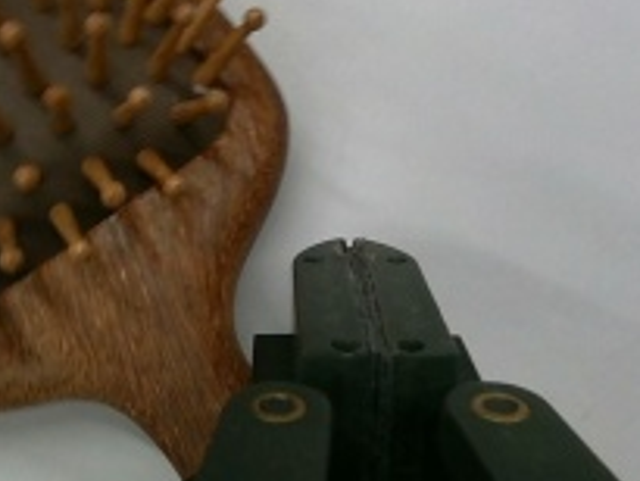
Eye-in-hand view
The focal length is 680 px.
How far into the scene is the spot at (332, 363), counting from the camera? 2.9 inches.
How far into the scene is the spot at (173, 335), counting from the camera? 3.6 inches.
How far into the scene is the spot at (619, 226), counting from the camera? 4.8 inches.
How far into the scene is the spot at (104, 70), counting from the camera? 3.9 inches.
How far into the scene is the spot at (554, 463), counting from the camera? 2.4 inches.
How far into the scene is the spot at (329, 410), counting from the camera? 2.7 inches.
What's the z-distance of the spot at (404, 226) from the camera? 4.8 inches.
If you measured straight from the spot at (332, 363) to the spot at (404, 226) with a ruler, what would you get? 2.0 inches.
